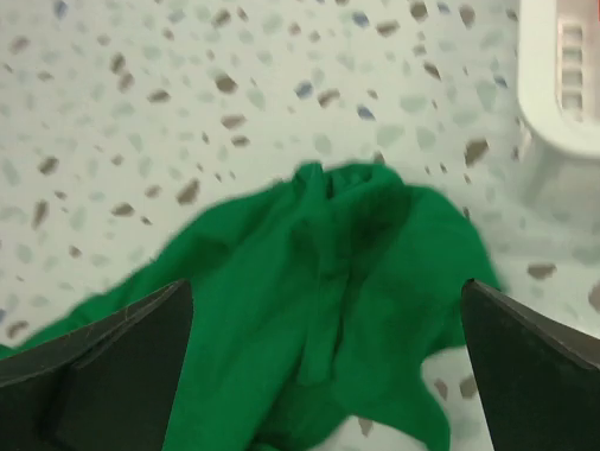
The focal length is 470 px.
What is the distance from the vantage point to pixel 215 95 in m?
0.410

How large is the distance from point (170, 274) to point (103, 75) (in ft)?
0.719

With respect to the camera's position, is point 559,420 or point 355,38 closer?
point 559,420

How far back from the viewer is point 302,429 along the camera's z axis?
30.8cm

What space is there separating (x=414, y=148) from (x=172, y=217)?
200 millimetres

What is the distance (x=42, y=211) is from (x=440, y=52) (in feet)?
1.185

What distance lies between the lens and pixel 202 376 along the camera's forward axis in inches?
12.31

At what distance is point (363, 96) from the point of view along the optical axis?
0.379 m

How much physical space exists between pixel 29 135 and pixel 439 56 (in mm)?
370

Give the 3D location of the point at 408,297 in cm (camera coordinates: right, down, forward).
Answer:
(6.9, 4.5, 29.0)

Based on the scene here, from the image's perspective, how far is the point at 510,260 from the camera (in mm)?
317

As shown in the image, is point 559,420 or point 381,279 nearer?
point 559,420

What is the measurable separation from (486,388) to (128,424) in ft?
0.296

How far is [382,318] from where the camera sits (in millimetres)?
298

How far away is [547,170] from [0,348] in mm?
412

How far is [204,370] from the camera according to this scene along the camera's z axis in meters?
0.313

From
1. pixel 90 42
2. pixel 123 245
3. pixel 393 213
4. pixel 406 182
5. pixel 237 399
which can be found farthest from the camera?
pixel 90 42

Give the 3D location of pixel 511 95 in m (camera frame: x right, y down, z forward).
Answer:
(0.164, -0.101, 0.352)

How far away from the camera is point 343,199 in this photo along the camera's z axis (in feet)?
1.049

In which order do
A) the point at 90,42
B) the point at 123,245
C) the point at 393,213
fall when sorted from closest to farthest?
the point at 393,213 < the point at 123,245 < the point at 90,42

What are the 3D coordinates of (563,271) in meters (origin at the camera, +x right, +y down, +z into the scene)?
(0.181, 0.031, 0.308)

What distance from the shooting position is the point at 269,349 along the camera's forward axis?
0.311m

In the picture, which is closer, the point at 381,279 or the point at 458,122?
the point at 381,279
